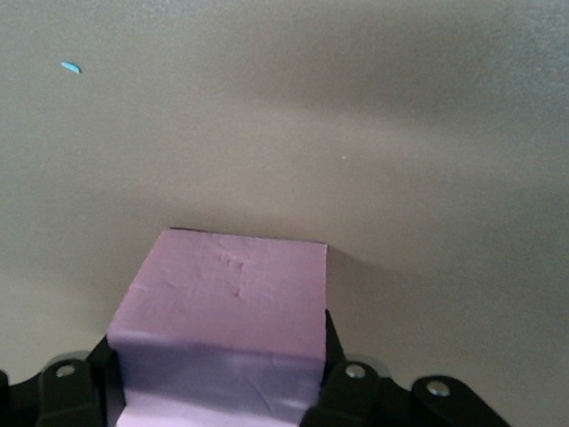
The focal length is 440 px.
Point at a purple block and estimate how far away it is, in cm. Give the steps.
Pixel: (217, 332)
Edges: (107, 335), (324, 337)
Size in the image = √((324 - 107)² + (337 - 335)²) = 217 px
Real size ≈ 6.1 cm
Distance = focal length × real size / size in the image = 440 × 6.1 / 217 = 12.4 cm
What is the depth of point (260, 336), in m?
0.121
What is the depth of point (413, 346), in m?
0.173
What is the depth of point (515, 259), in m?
0.153
